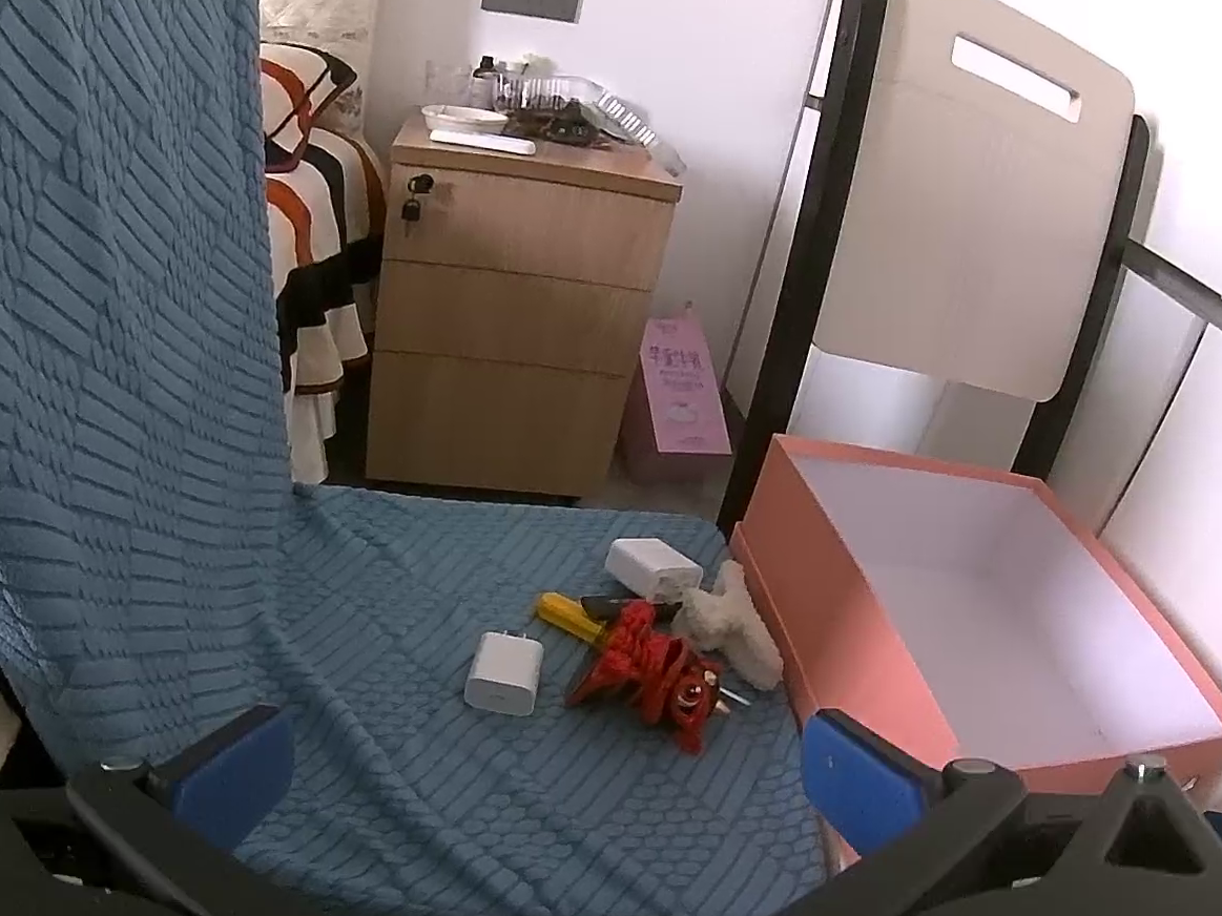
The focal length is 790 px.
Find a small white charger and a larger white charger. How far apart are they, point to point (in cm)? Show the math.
Small white charger: at (501, 672), depth ≈ 47.8 cm
Larger white charger: at (653, 569), depth ≈ 55.4 cm
Difference across the image ≈ 11.8 cm
Depth difference = 55.4 − 47.8 = 7.6 cm
Total distance = √(difference across the image² + depth difference²) = √(11.8² + 7.6²) = 14.0 cm
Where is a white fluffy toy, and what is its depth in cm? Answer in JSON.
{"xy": [728, 624], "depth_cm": 53.3}
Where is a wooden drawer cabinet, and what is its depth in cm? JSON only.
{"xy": [512, 337], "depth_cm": 115.6}
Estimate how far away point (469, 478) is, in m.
1.310
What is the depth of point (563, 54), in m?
1.263
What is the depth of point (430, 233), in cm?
104.0
